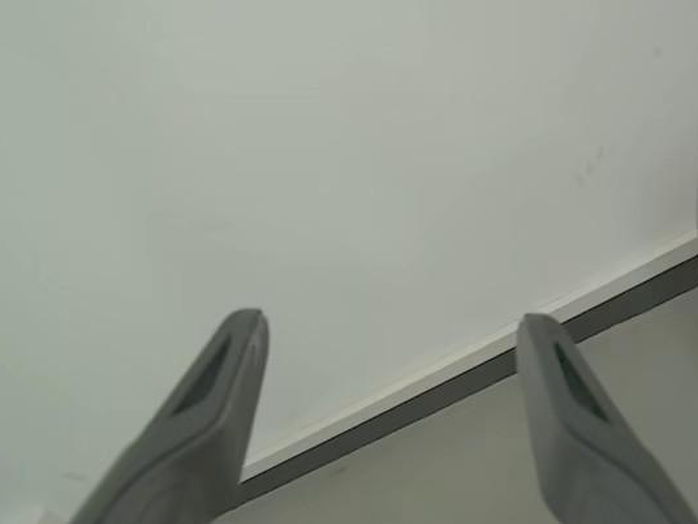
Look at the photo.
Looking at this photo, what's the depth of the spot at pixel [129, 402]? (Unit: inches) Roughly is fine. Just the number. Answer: 34
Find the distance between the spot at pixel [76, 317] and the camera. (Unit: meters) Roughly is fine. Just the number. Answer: 0.80
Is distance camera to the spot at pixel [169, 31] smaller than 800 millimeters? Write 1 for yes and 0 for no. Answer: 1
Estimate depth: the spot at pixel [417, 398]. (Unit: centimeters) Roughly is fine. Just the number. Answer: 83
